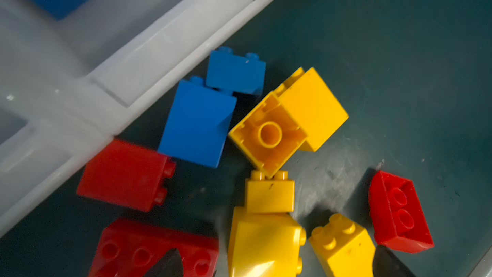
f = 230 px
Compare the true physical dimensions of the blue brick @ [236, 73] and the long red lego @ [402, 230]. Which is smaller?
The blue brick.

Does the blue lego @ [195, 131] measure narrower than 6.3 centimetres?
Yes.

Looking at the picture, would you say the long red lego @ [402, 230] is left or right of the blue lego @ [195, 131]?
Right.

Which way across the photo must the blue brick @ [236, 73] be dragged so that it reaches the long red lego @ [402, 230]? Answer right or left.
Right.

Where is the yellow brick @ [263, 259] relative to the long red lego @ [402, 230] in the image, left or right?
Left.

Image-space vertical direction needed to move the blue brick @ [236, 73] onto the yellow brick @ [263, 259]: up or down?
Down.

